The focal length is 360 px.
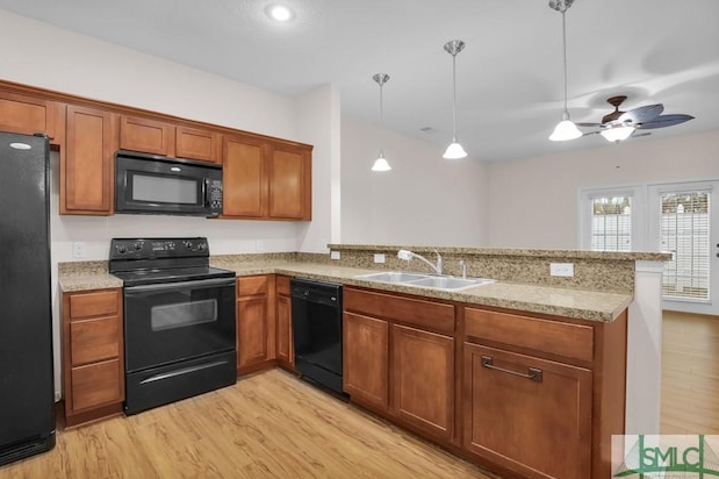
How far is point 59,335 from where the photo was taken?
257 cm

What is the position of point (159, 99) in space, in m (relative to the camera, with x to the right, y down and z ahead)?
(-1.68, -1.18, 3.02)

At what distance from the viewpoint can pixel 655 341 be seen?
184cm

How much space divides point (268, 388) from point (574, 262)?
2.30 metres

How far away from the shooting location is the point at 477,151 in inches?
258

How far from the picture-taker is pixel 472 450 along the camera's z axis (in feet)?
6.06

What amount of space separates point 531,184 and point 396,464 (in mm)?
6416

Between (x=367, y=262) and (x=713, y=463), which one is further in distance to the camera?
(x=367, y=262)

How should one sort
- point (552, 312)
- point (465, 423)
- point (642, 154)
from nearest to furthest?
point (552, 312), point (465, 423), point (642, 154)

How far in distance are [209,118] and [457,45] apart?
224 centimetres

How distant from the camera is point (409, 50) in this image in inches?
114

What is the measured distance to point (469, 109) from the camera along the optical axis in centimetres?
433

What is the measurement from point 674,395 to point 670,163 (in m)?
4.48

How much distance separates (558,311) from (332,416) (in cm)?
158

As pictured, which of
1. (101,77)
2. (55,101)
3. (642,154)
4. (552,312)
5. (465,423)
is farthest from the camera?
(642,154)

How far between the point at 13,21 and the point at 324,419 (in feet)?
11.0

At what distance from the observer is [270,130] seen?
3.76 m

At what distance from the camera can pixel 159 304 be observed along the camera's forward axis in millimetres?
2429

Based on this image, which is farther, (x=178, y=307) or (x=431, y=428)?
(x=178, y=307)

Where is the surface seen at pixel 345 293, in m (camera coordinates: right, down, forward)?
(-0.10, 0.37, 2.50)

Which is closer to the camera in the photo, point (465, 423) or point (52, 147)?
point (465, 423)

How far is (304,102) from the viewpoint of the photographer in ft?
12.6

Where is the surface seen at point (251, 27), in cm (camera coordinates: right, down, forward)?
(-77, -152, 257)
